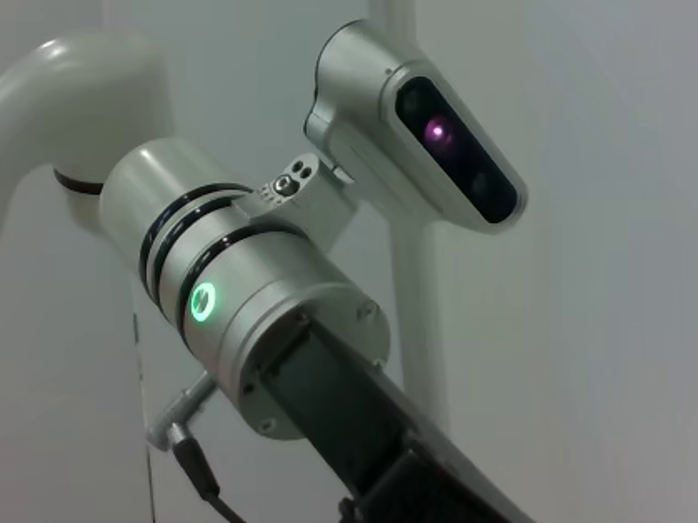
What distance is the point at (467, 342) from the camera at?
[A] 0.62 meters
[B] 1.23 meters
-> B
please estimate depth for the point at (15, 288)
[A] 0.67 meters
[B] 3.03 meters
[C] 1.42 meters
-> C
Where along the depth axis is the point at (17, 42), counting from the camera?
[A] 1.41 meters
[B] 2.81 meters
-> A
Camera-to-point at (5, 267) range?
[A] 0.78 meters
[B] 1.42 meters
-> B
